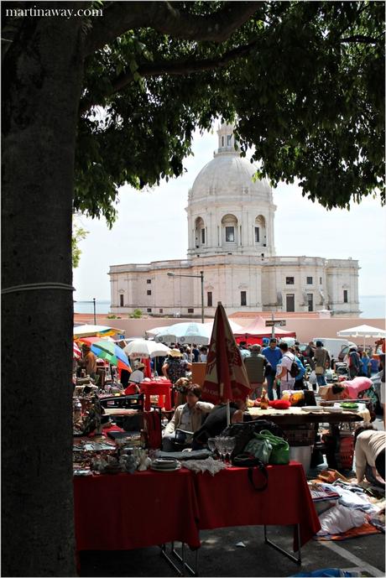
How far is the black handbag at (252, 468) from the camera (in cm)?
504.3
